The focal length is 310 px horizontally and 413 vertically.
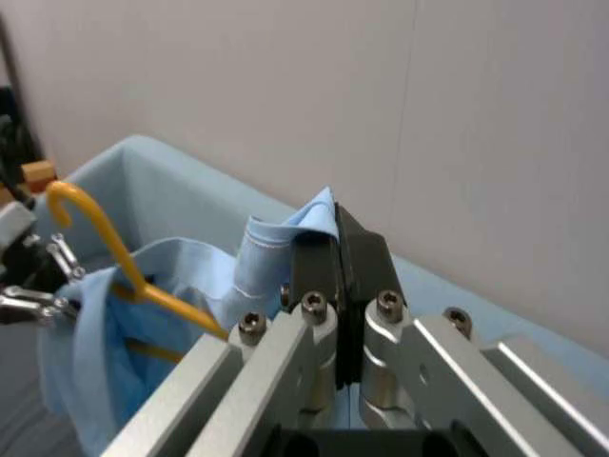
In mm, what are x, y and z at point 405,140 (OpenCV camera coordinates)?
(203, -129, 598)

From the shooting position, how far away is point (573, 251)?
1.591 feet

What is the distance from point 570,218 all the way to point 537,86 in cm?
16.3

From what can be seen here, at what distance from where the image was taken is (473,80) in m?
0.50

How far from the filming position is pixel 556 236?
0.49 m

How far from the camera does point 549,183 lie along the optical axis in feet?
1.57

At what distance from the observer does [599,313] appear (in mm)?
484

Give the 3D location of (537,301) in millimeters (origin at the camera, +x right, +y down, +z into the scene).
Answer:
(415, 95, 537)

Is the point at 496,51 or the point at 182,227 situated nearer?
the point at 496,51

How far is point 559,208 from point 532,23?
214 mm

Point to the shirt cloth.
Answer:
(277,244)

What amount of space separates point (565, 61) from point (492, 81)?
89mm

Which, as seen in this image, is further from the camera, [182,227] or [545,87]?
[182,227]

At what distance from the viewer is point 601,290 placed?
18.70 inches

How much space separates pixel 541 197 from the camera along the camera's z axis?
491 mm

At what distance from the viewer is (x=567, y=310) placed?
0.51 m

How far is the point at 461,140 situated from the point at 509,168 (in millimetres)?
83

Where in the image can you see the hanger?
(123, 255)
